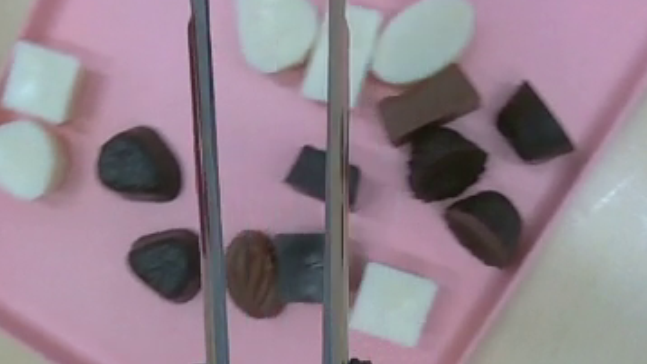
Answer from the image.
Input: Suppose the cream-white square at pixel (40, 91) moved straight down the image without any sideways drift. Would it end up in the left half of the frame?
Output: yes
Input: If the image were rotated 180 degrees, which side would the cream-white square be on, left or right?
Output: right
